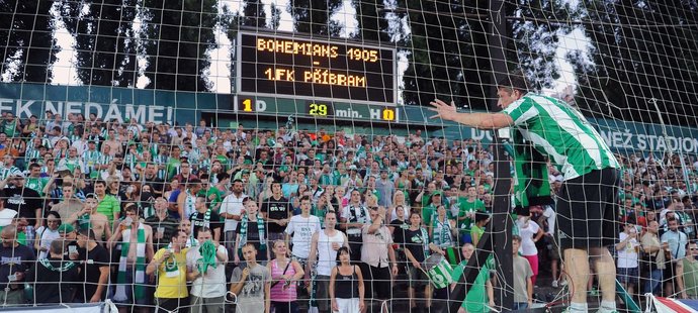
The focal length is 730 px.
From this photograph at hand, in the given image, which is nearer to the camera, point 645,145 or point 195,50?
point 195,50

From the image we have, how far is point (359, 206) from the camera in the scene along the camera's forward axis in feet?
27.9

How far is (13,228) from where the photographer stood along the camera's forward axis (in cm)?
712

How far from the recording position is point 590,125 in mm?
4766

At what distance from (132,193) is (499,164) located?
456cm

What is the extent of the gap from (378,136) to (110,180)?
495 centimetres

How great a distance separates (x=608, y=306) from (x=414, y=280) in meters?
3.47

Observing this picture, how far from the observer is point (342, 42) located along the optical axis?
883cm

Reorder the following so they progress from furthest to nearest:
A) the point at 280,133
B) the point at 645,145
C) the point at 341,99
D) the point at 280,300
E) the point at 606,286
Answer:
the point at 645,145, the point at 280,133, the point at 341,99, the point at 280,300, the point at 606,286

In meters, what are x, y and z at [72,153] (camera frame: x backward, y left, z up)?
(-8.81, 3.35, 0.03)

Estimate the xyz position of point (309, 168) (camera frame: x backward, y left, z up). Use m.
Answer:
(-9.87, 0.54, -0.16)

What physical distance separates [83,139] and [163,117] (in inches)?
142

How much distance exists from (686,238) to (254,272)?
5748mm

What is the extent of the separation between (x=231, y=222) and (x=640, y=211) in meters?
5.94

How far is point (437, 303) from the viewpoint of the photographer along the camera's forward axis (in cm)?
790

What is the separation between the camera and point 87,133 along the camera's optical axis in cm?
962

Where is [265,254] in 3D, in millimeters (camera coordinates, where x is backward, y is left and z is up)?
(-7789, 893, -1056)

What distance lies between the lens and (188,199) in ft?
27.4

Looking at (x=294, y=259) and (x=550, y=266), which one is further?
(x=550, y=266)

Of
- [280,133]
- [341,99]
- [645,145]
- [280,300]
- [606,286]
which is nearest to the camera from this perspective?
[606,286]

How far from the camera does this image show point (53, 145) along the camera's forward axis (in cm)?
920

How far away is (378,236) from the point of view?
804 cm

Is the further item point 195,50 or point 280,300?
point 195,50
